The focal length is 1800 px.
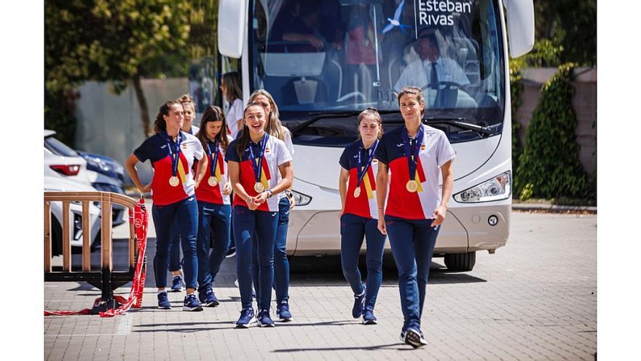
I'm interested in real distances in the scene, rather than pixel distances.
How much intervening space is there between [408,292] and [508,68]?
6.22 metres

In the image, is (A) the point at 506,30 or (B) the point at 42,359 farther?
(A) the point at 506,30

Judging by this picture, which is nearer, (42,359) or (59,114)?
(42,359)

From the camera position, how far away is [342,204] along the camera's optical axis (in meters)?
14.6

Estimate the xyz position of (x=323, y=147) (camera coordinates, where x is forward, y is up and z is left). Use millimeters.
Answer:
(17545, 320, -25)

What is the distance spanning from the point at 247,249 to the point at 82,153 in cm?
1423

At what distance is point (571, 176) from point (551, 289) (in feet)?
48.5

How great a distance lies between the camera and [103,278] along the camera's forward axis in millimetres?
15279

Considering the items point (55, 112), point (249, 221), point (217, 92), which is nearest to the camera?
point (249, 221)

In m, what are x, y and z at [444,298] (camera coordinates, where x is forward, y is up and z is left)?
(16.41, -1.08, -1.13)

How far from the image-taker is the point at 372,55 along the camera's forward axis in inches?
701

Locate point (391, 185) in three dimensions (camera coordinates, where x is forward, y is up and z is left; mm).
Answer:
(12888, -37, -509)

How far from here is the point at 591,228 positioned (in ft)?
89.6

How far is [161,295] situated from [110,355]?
3.15 meters

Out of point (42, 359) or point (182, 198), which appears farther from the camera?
point (182, 198)

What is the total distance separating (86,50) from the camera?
42438 millimetres

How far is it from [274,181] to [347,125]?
372 cm

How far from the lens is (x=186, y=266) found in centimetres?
1549

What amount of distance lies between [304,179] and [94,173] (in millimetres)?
8110

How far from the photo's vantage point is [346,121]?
57.6 feet

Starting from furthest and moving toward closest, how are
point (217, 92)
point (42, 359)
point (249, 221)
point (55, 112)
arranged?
point (55, 112), point (217, 92), point (249, 221), point (42, 359)

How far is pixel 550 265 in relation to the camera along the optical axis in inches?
808

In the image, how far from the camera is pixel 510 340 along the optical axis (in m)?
13.1
